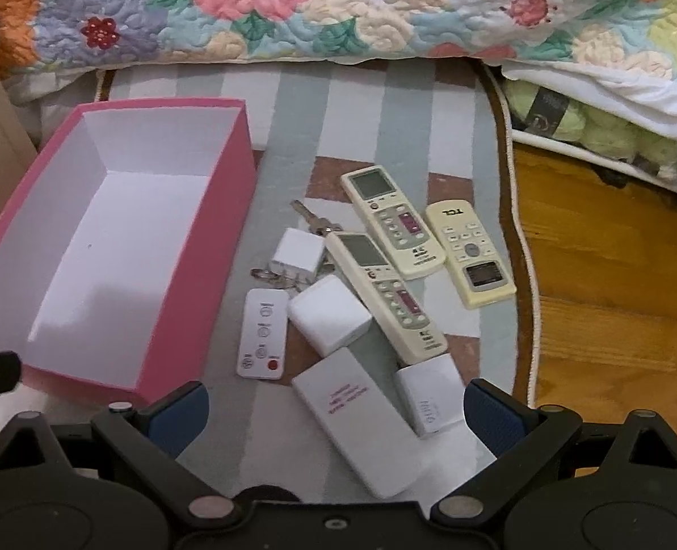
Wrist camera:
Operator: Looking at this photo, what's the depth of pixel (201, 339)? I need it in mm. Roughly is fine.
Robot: 330 millimeters.
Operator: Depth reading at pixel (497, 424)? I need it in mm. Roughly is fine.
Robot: 110 millimeters.
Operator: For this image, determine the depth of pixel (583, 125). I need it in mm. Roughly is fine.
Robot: 456 millimeters.
